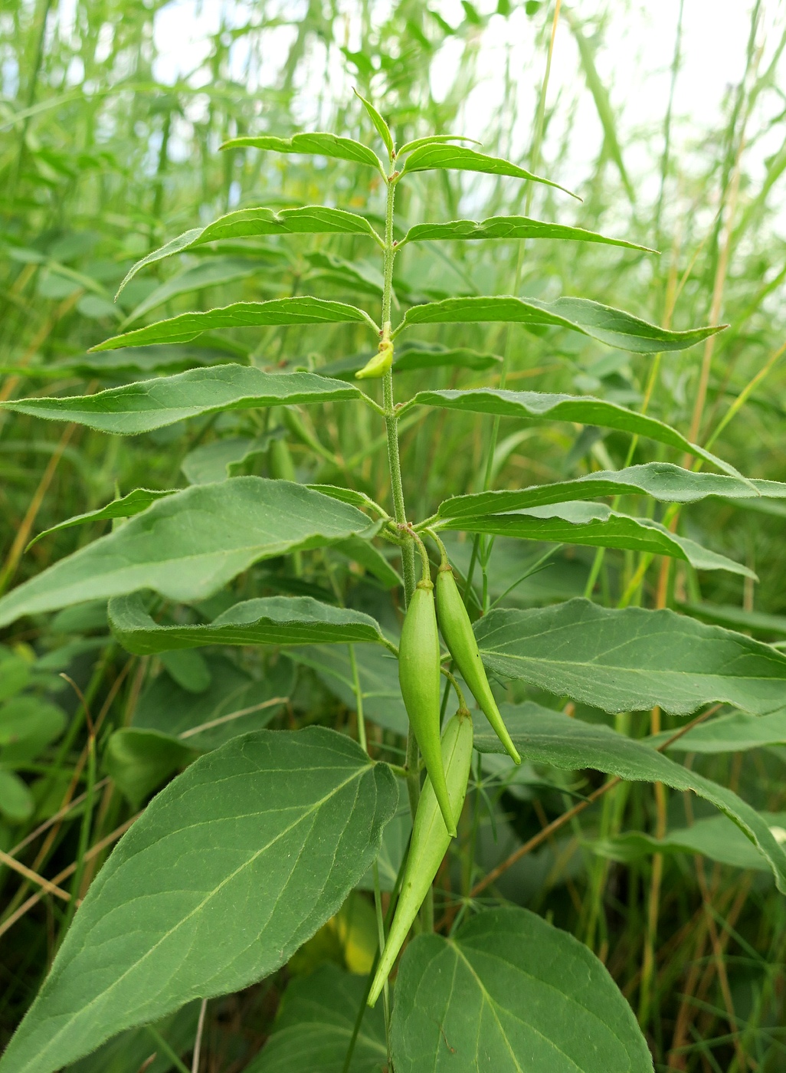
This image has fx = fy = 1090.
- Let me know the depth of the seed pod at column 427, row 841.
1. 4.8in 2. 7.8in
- 2
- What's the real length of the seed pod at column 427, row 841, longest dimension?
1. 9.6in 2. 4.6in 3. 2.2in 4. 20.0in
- 3
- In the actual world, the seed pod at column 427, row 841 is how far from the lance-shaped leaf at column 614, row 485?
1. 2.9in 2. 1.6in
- 1
